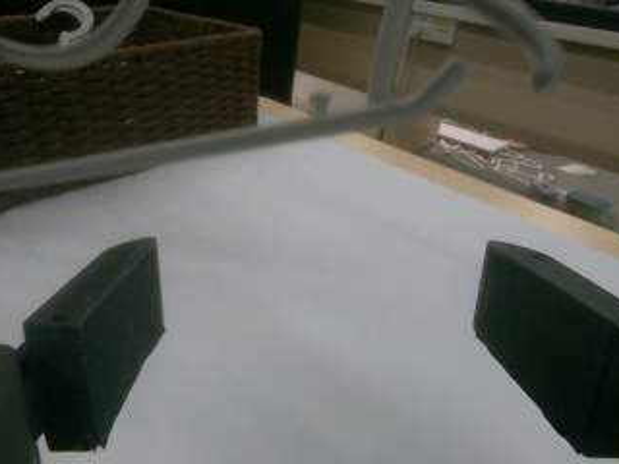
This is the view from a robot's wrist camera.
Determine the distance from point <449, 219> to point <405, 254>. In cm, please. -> 8.3 centimeters
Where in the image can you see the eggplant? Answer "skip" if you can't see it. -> skip
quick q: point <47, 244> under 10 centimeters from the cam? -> no
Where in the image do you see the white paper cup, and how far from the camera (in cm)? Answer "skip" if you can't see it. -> skip
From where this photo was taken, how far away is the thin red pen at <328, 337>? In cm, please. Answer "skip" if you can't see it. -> skip
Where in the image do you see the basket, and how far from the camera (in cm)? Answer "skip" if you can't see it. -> <93, 87>, 36.0 centimeters
